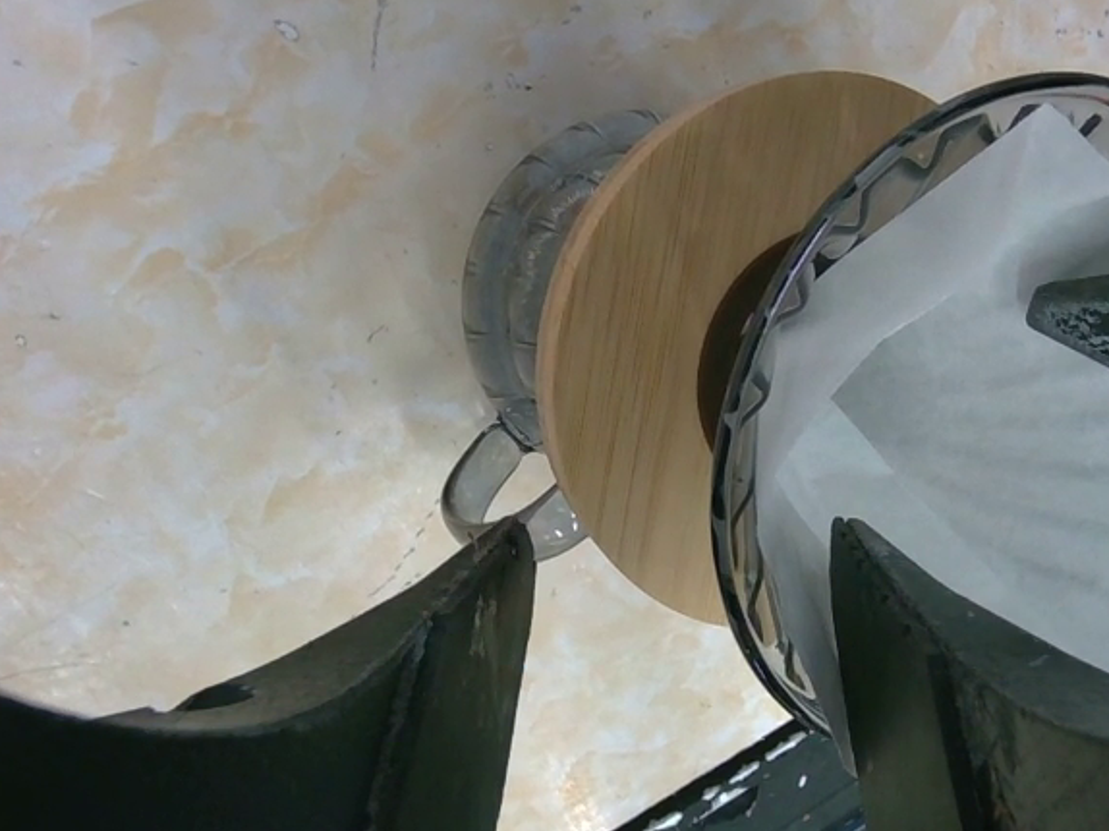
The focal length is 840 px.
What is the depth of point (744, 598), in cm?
11.3
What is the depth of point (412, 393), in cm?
24.9
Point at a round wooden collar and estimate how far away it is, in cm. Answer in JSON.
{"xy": [715, 190], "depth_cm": 15.6}
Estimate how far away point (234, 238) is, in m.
0.219
